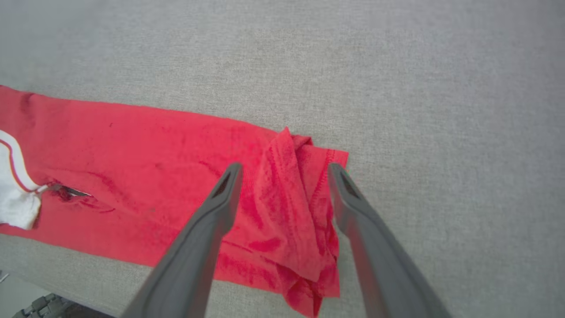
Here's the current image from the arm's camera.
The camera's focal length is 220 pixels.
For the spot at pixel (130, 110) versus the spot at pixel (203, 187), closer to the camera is the spot at pixel (203, 187).
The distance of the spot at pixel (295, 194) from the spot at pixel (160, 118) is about 0.16 m.
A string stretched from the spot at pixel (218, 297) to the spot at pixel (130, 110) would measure 0.21 m.
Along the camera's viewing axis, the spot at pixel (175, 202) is 0.19 m out.
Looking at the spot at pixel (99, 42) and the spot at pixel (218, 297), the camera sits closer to the spot at pixel (218, 297).
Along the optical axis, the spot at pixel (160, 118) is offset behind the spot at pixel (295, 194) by 0.06 m.
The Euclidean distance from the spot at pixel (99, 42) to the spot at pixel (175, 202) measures 0.28 m.
